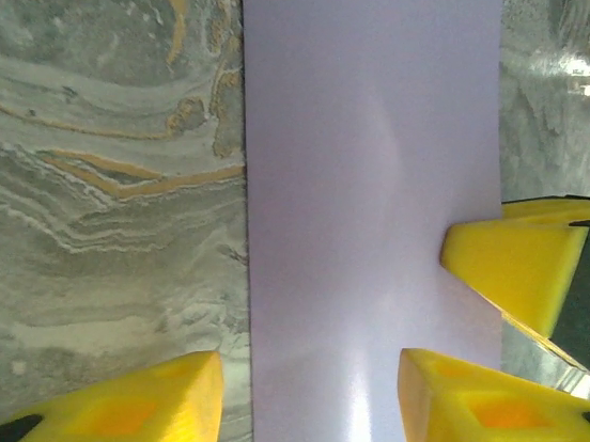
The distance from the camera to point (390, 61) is 12.7 cm.
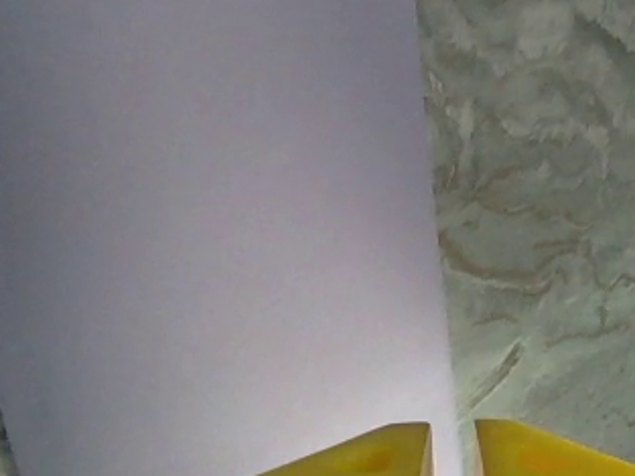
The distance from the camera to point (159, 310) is 14.4 cm.
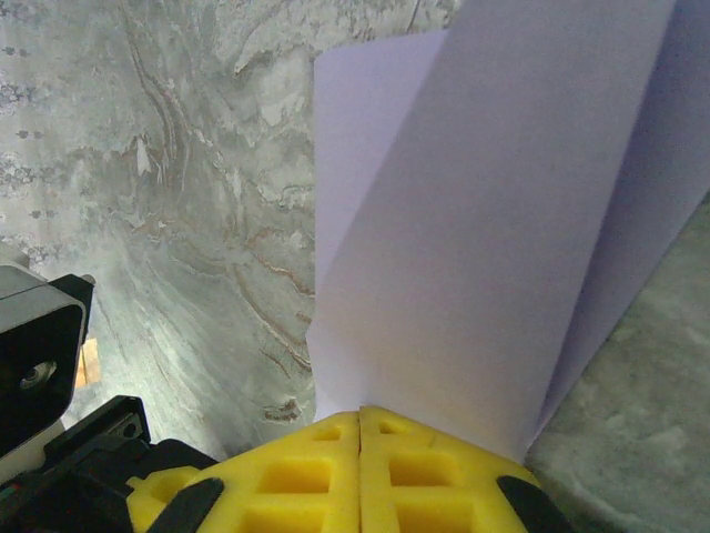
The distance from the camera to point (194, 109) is 15.3 cm.
